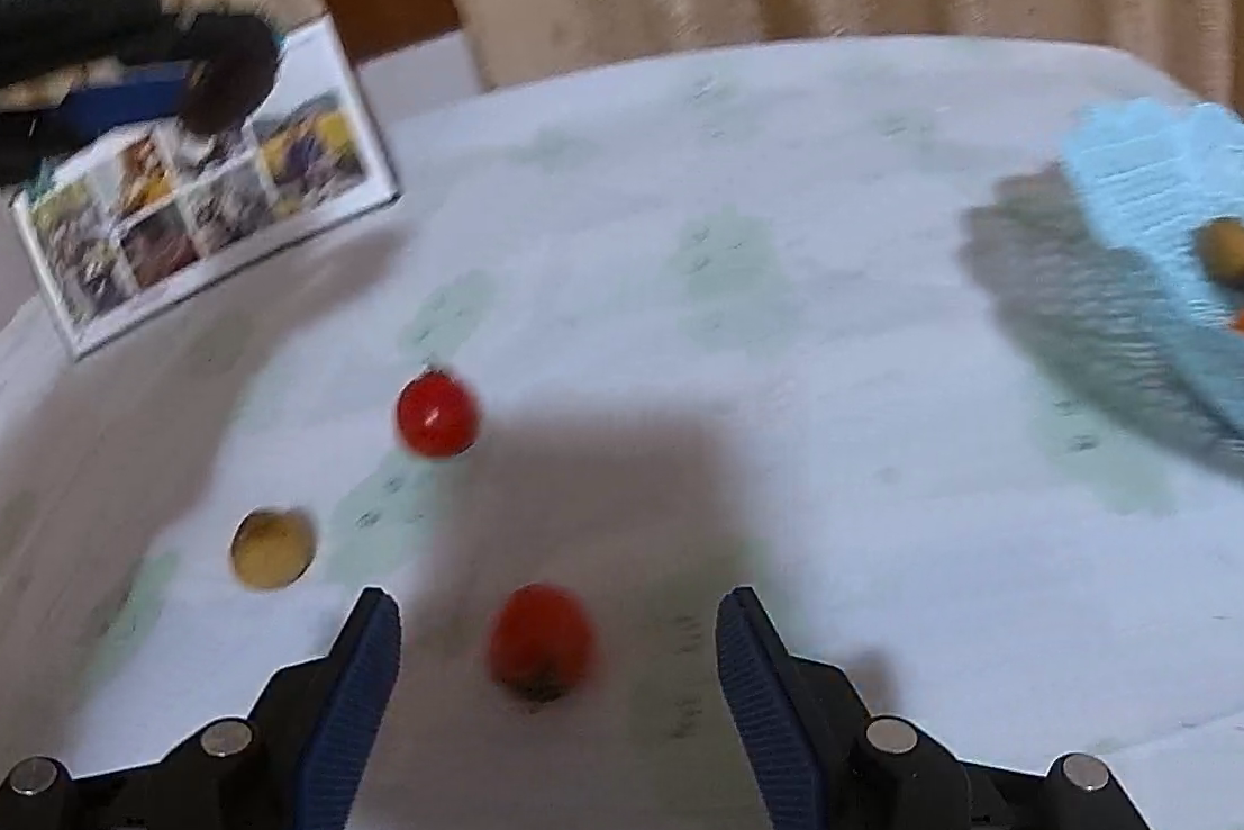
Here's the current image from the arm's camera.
**How wide does the hand have to open to take the tomato seen at (436, 411) in m?**
0.027

